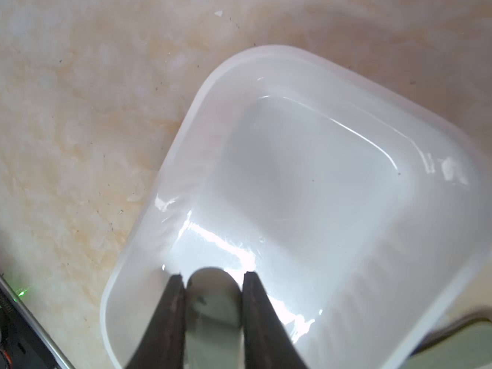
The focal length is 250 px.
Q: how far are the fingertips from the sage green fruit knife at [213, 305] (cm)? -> 1.2 cm.
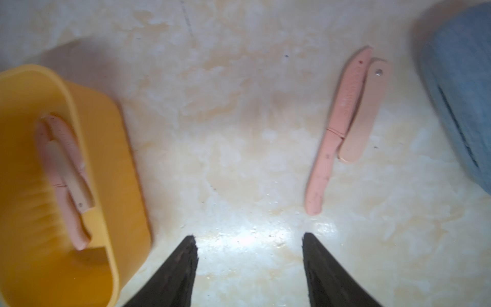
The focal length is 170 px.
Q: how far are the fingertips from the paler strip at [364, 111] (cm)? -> 17.6 cm.
